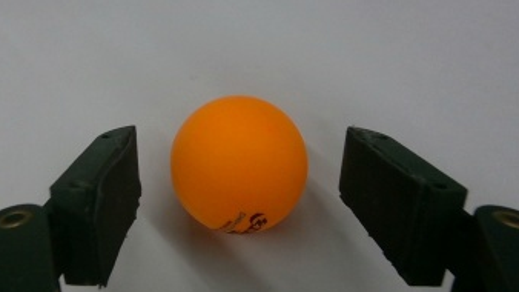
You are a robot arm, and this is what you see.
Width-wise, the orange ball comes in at 4 centimetres.
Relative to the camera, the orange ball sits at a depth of 8 centimetres.
